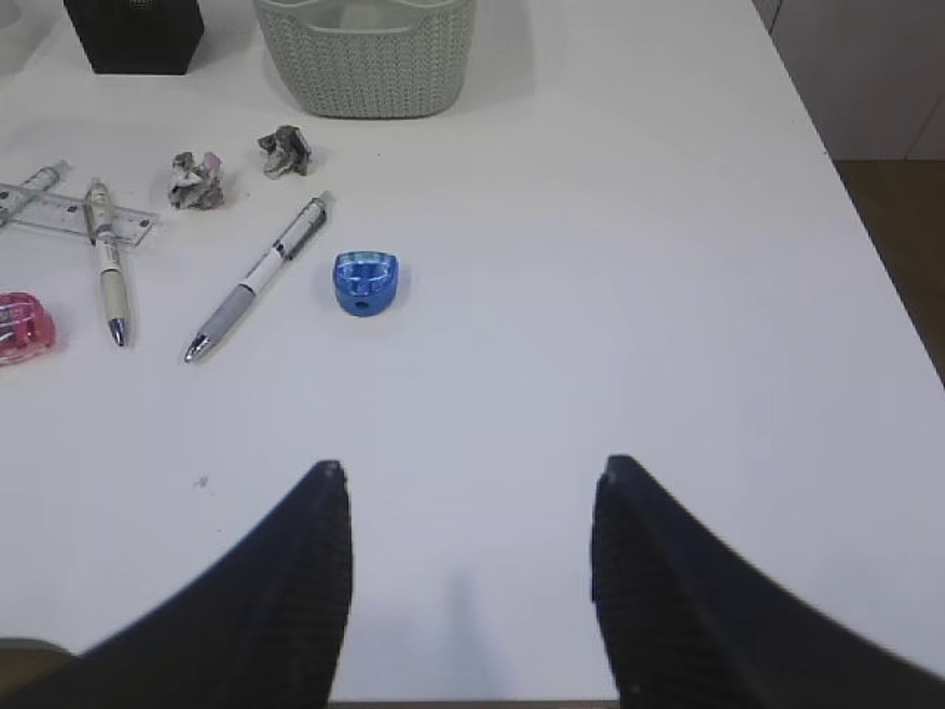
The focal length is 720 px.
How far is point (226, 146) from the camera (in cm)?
52.0
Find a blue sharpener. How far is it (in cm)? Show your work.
Location: (365, 273)
Edge pixels: (366, 251), (366, 315)
Span in the image = 315 - 251 = 64 px
True span ≈ 4.0 cm
Depth = focal length · true span / span in the image = 720 · 4.0 / 64 = 45.0 cm
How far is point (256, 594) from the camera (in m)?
0.077
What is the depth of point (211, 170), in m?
0.472
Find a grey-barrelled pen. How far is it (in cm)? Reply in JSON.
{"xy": [313, 214], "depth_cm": 46.6}
